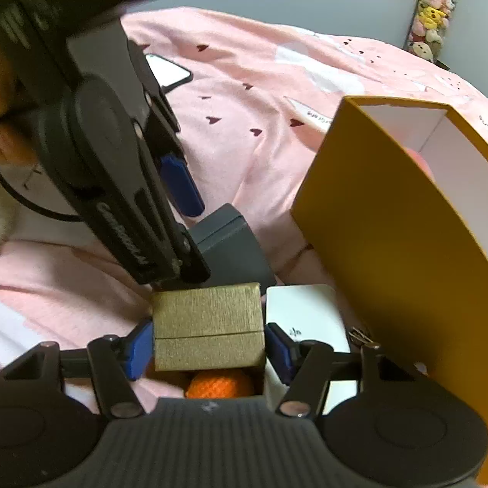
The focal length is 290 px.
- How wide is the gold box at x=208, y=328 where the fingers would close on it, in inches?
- I'd estimate 2.0 in.
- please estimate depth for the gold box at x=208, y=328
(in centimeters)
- Close to 12.7 cm.
